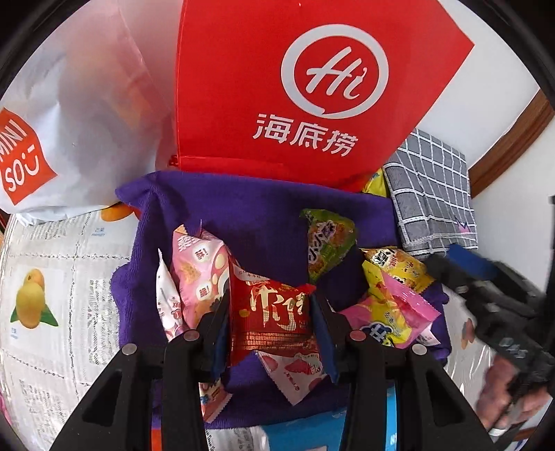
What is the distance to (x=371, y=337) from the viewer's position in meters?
0.07

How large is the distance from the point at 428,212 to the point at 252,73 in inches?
10.78

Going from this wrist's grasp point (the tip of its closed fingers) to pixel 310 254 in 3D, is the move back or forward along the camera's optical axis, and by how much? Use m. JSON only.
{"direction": "forward", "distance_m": 0.074}

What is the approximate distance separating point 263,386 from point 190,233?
0.491 ft

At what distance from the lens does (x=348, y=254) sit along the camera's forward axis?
227mm

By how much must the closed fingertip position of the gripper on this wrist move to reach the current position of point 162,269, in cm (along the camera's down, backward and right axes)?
(-1.5, -0.2, -7.6)

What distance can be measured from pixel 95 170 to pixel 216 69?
12.4cm

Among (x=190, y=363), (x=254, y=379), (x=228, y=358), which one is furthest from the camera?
(x=254, y=379)

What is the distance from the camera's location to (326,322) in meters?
0.09

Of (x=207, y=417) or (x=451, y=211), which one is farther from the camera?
(x=451, y=211)

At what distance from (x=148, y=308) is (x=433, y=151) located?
48.0cm

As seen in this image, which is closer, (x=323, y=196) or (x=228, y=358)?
(x=228, y=358)

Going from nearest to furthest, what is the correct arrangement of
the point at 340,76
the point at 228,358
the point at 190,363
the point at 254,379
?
the point at 190,363, the point at 228,358, the point at 340,76, the point at 254,379

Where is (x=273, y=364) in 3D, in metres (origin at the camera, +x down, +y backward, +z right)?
(0.099, -0.151, 0.000)

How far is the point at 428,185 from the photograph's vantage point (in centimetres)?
27.3

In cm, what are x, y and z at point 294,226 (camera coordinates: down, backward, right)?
(-1.5, -22.5, 2.3)

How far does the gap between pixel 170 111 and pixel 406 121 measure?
24.5cm

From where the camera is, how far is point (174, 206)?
0.18 m

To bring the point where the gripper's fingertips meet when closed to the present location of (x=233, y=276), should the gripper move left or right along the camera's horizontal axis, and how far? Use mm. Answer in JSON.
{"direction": "left", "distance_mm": 20}

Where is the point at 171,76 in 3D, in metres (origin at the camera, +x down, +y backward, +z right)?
(-0.184, -0.164, -0.114)

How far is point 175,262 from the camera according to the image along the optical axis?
0.470 ft

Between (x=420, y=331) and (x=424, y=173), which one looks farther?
(x=424, y=173)

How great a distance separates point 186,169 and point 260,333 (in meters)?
0.16

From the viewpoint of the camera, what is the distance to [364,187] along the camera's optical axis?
10.16 inches

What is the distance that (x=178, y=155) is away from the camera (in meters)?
0.17

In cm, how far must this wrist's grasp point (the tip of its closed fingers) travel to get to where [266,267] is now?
6.7

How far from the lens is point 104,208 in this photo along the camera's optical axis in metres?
0.17
